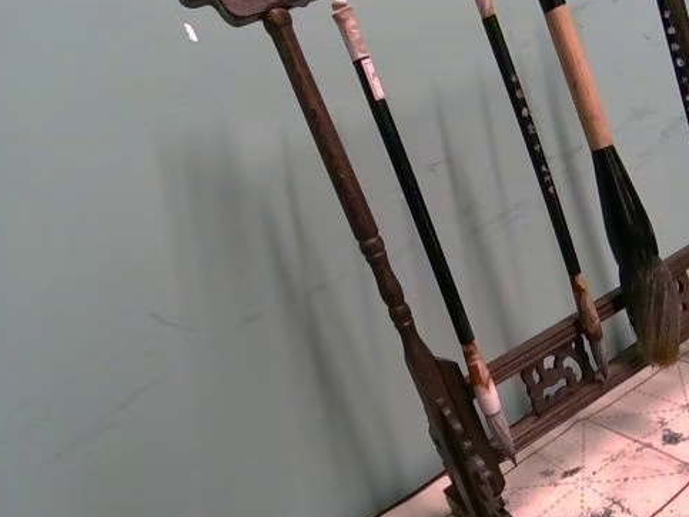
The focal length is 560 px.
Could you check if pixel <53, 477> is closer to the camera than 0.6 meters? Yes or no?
Yes

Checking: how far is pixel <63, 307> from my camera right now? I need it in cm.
34.0 centimeters

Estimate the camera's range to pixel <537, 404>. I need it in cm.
28.0 centimeters

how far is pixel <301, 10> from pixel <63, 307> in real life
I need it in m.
0.227 meters

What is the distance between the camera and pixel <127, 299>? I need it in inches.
13.7 inches

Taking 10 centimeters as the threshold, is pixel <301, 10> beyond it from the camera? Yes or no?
Yes

